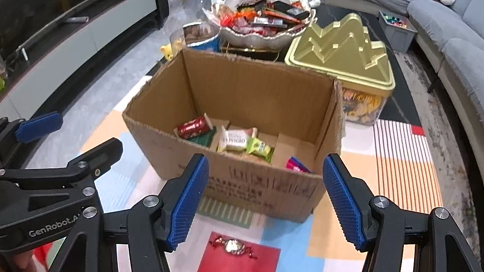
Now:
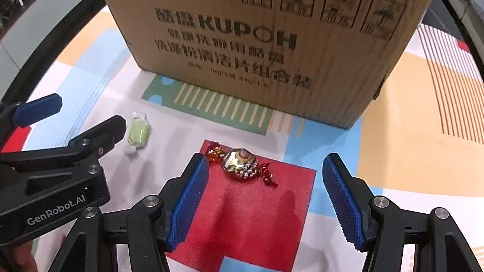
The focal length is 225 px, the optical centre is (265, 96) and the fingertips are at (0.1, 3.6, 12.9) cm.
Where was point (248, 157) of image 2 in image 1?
[239, 243]
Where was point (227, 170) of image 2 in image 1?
[226, 251]
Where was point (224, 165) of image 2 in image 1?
[225, 248]
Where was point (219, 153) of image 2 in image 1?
[221, 240]
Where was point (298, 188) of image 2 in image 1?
[270, 259]
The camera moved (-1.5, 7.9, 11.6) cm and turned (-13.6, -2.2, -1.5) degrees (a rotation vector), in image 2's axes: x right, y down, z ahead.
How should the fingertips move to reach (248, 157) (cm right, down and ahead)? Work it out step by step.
Same point in image 1: (239, 243)
Lens distortion: too large to triangulate
Depth ~ 16.1 cm
Right of the camera ~ -1.3 cm
Down from the camera ~ 4.5 cm
Offset = (right, down, depth) - fingertips = (-1.3, 4.5, 16.1) - (0.1, 3.6, 12.9) = (-1.4, 0.9, 3.2) cm
Between the fingers? no
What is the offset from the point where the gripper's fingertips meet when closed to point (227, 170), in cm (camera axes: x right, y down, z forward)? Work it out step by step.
Same point in image 1: (226, 251)
Lens distortion: too large to triangulate
Depth ~ 15.7 cm
Right of the camera ~ -2.8 cm
Down from the camera ~ 5.5 cm
Offset = (right, down, depth) - fingertips = (-2.8, 5.5, 15.7) - (0.1, 3.6, 12.9) = (-2.9, 1.9, 2.8) cm
Between the fingers? no
